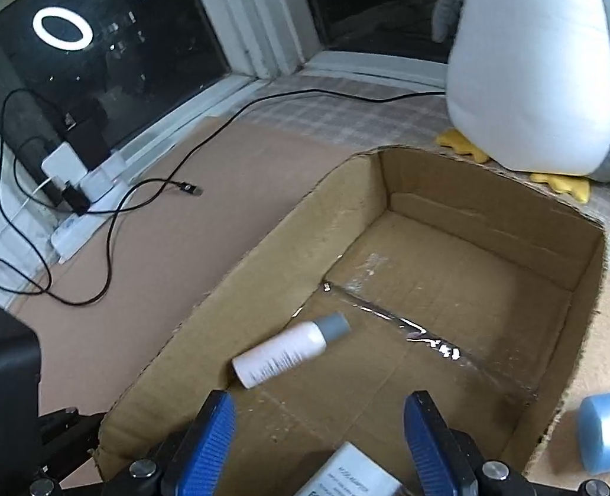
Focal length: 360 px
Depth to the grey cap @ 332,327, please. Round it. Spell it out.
twenty-two centimetres
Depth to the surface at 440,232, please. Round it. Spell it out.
twenty-five centimetres
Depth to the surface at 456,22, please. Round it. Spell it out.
twenty-seven centimetres
